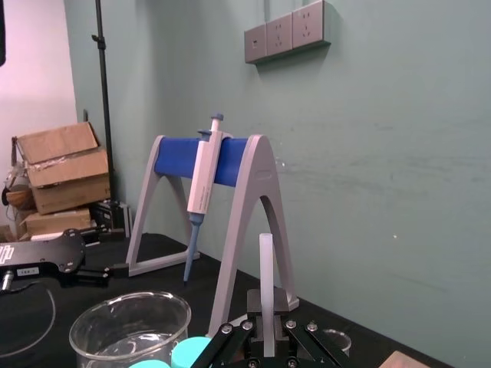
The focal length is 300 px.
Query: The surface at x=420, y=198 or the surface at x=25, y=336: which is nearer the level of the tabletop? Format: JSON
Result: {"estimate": "surface at x=25, y=336"}
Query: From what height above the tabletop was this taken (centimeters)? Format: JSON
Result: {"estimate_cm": 26.9}
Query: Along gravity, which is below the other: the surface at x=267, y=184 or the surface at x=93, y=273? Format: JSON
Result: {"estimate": "surface at x=93, y=273"}
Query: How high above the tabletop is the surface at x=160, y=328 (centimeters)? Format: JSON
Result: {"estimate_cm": 8.5}
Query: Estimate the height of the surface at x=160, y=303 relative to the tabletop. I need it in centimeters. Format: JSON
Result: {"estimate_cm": 10.9}
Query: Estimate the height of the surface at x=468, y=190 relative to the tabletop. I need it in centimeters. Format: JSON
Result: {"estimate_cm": 17.4}
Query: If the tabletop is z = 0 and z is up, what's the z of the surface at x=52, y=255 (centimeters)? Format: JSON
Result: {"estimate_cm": 12.8}
